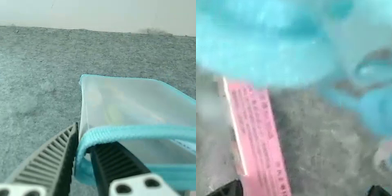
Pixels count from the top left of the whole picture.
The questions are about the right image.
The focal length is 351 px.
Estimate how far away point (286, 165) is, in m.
0.15
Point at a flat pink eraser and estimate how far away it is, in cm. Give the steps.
Position in the image: (258, 150)
Edge pixels: (233, 150), (278, 140)
Apparent size = sqrt((278 - 233)^2 + (150 - 140)^2) = 46 px
Actual size: about 1.8 cm
Depth = focal length * actual size / apparent size = 351 * 1.8 / 46 = 13.7 cm
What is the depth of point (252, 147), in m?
0.13
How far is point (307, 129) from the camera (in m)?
0.15
